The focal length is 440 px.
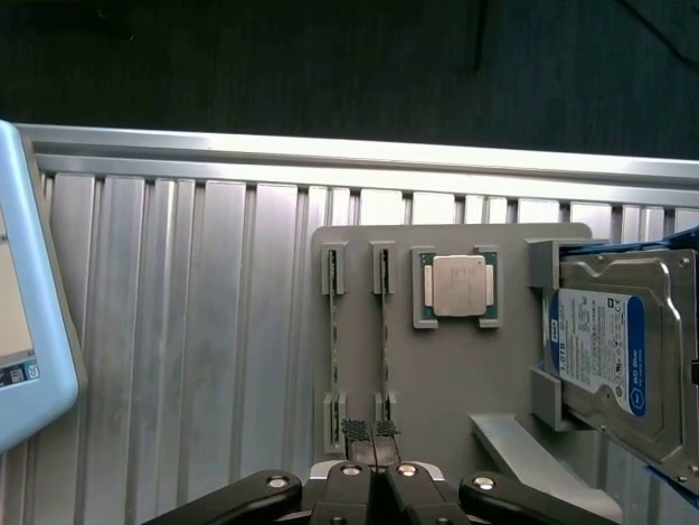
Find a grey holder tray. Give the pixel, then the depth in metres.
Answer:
(437, 383), 0.324 metres

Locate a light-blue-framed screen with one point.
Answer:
(15,293)

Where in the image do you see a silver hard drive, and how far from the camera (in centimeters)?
(619, 348), 22.6 centimeters

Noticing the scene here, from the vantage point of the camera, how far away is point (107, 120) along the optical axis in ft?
3.929

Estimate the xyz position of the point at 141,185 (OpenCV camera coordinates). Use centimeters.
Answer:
(-16.0, -5.9, 33.6)

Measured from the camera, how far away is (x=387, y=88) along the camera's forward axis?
3.952 feet

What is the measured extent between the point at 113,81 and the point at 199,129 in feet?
0.915

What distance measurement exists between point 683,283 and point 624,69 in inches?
52.03

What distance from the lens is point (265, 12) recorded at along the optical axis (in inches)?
47.76

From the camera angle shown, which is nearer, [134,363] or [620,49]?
[134,363]

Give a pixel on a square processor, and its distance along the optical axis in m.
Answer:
[459, 287], 0.312 m

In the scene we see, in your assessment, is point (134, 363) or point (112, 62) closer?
point (134, 363)

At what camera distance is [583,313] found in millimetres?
262

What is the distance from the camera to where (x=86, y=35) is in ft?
3.973

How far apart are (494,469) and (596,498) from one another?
13.9 centimetres

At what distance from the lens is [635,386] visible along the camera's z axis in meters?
0.214

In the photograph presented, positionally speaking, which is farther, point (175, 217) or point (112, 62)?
point (112, 62)

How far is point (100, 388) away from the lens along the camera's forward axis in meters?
0.334

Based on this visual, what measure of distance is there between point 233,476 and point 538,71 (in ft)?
4.184

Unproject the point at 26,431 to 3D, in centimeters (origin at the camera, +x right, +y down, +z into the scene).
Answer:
(-22.0, 11.5, 29.6)

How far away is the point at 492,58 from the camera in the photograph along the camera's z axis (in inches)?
47.68
